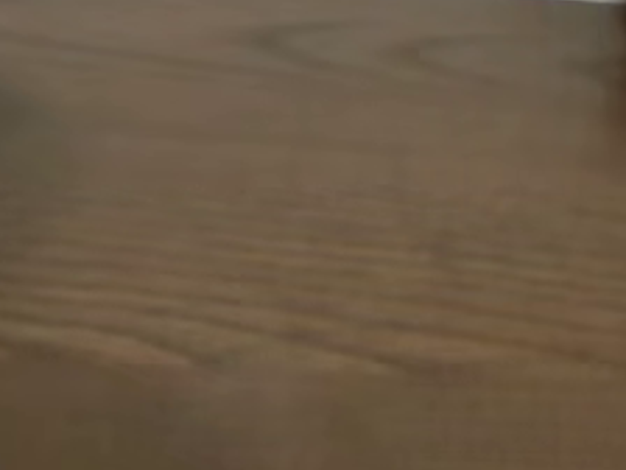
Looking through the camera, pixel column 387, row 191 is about 41.8 cm away.
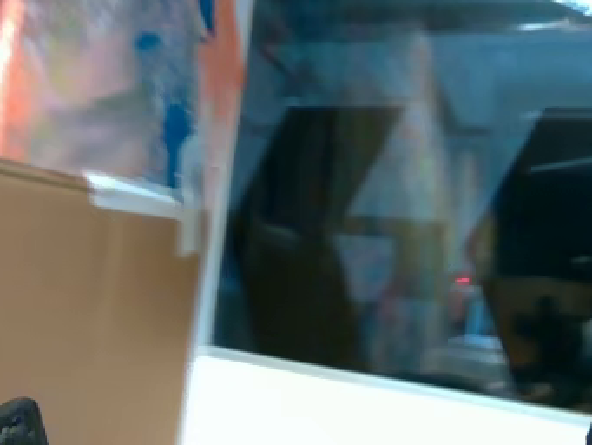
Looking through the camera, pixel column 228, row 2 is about 96.2 cm away.
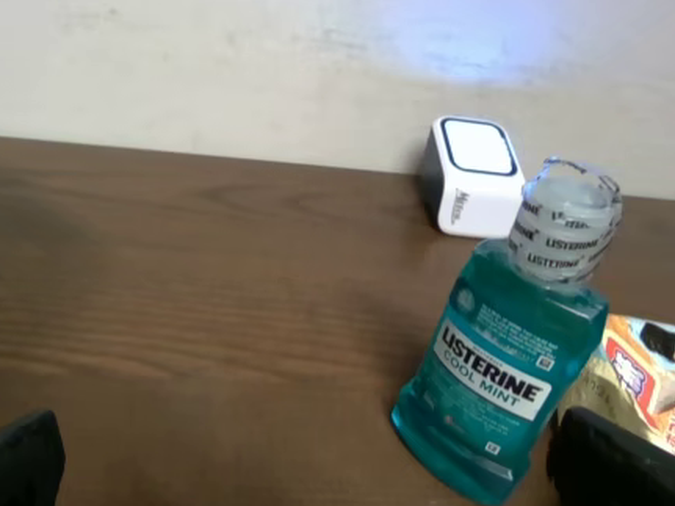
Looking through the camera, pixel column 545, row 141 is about 64.4 cm away.
